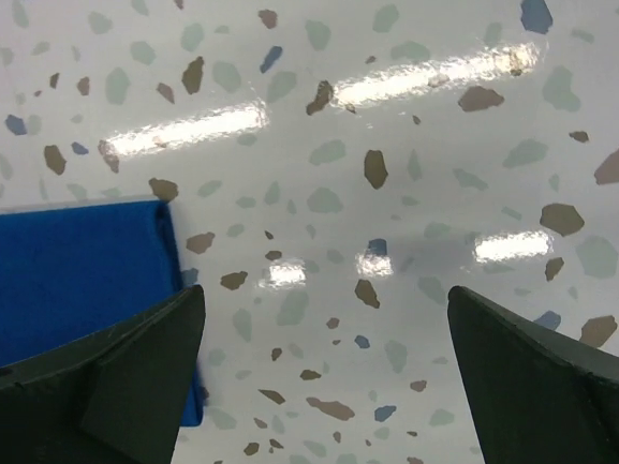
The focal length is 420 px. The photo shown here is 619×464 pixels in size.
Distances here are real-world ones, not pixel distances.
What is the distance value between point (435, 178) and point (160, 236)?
6.28 inches

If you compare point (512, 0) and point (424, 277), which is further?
point (424, 277)

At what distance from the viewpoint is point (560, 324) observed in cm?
21.8

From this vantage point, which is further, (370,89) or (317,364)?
(317,364)

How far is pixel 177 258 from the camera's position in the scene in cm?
26.7

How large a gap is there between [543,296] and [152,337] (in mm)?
199

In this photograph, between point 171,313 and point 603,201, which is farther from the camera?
point 603,201

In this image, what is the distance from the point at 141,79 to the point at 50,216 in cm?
10.6

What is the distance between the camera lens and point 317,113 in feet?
0.747

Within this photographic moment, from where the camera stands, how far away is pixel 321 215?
0.785 ft

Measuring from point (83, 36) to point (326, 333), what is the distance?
0.738 feet

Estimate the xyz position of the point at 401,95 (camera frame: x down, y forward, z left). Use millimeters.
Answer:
(-69, 215, -47)

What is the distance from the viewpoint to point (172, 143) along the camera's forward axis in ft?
0.829

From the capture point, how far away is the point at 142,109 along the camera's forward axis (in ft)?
0.830

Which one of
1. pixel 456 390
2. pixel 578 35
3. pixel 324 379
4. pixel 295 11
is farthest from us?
pixel 324 379

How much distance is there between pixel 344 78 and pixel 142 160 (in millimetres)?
131

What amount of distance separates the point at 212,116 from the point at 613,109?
0.669 ft

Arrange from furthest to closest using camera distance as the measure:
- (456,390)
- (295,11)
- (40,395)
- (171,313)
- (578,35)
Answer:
(456,390) > (295,11) > (578,35) > (171,313) > (40,395)

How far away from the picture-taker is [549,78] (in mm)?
196

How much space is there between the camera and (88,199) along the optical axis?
27.6 centimetres

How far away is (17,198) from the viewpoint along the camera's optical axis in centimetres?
29.0

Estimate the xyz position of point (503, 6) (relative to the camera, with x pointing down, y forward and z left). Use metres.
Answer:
(-0.106, 0.195, -0.091)

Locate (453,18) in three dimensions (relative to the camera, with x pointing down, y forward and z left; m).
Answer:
(-0.103, 0.202, -0.069)
